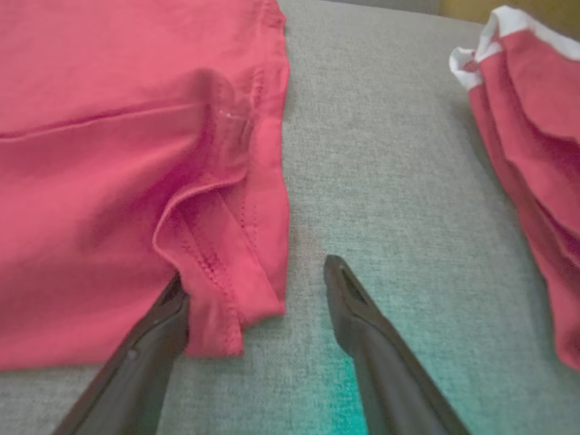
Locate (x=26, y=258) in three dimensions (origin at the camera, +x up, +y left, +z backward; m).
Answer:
(-0.012, 0.077, -0.078)

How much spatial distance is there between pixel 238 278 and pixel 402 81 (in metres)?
0.15

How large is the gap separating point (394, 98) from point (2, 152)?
178 mm

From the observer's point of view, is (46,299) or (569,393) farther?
(569,393)

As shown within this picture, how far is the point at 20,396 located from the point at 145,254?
0.175 ft

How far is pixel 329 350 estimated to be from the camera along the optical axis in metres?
0.10

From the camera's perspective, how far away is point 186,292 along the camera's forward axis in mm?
86

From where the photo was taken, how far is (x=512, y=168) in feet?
0.44

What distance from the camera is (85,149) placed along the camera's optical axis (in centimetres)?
9.4

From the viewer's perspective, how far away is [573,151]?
11.6 cm

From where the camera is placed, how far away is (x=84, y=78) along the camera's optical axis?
0.453ft

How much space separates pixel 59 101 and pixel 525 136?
0.20m

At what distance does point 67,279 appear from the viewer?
0.269 feet

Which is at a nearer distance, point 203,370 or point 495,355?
point 203,370

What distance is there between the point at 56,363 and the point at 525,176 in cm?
17.7

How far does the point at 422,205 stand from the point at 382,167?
0.02 metres

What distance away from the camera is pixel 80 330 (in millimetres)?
82

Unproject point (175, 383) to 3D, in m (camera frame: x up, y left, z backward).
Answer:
(-0.049, 0.034, -0.082)

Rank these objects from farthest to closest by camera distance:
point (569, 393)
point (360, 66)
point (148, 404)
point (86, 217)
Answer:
point (360, 66) > point (569, 393) > point (86, 217) > point (148, 404)

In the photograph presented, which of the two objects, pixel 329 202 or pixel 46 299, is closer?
pixel 46 299

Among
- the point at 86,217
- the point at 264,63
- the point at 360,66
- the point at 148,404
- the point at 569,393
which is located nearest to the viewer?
the point at 148,404

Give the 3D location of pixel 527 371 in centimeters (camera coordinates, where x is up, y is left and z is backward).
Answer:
(-5.4, -8.3, -10.5)

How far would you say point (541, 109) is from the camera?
0.13 m
